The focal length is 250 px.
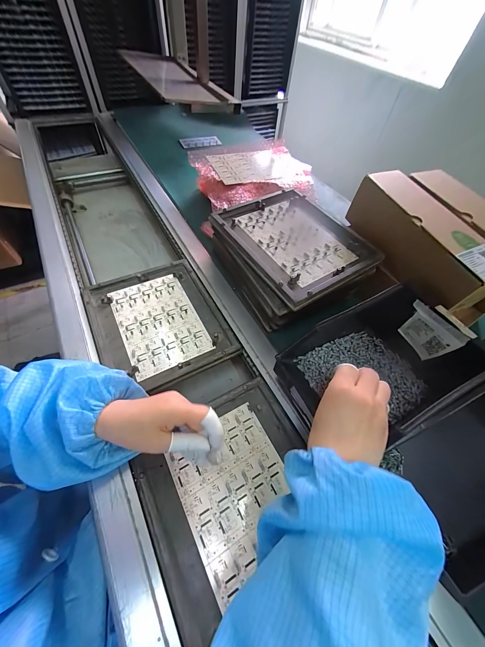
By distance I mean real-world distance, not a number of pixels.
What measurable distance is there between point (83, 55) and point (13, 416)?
2092 millimetres

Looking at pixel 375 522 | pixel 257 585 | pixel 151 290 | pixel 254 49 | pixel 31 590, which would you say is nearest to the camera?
pixel 375 522

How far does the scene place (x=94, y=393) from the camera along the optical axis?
27.2 centimetres

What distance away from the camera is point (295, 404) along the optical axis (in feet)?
1.073

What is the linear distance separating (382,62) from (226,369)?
6.854ft

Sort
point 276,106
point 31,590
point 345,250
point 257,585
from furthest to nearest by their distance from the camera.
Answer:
point 276,106 → point 345,250 → point 31,590 → point 257,585

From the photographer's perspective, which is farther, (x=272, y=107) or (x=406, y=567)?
(x=272, y=107)

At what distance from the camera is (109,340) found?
1.337ft

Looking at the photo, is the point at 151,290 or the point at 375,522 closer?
the point at 375,522

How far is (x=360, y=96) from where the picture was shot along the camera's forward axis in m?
1.310

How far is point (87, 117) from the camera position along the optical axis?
1.005 meters

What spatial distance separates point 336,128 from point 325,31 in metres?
0.613

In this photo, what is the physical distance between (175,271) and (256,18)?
1193 millimetres

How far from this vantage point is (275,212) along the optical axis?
0.468 meters

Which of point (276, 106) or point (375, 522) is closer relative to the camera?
point (375, 522)

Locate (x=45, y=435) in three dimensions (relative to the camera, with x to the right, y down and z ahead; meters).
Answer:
(-0.196, 0.112, 0.244)

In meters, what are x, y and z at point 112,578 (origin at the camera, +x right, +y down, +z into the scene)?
(-0.132, 0.257, 0.247)

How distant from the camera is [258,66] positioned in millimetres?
1125

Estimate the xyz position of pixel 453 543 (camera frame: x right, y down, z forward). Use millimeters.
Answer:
(236, 246, 275)

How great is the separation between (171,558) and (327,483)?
204 mm

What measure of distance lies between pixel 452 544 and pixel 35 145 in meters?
1.461

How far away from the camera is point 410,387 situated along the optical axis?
0.351 m

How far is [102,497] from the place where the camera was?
11.08 inches
